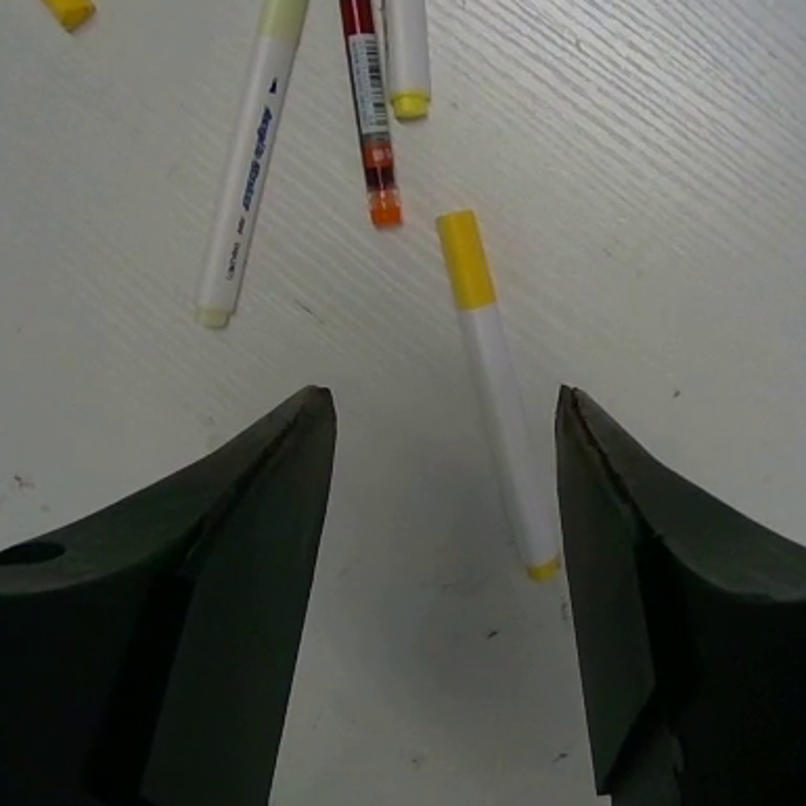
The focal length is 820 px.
Input: How far are the pincers' tips from the white yellow-tipped stick @ (x=499, y=390)?
Output: 11.5 centimetres
Input: Is the red pen @ (x=359, y=32) less than 40 centimetres away from the gripper tips or not? Write 1 for yes and 0 for no.
Output: 1
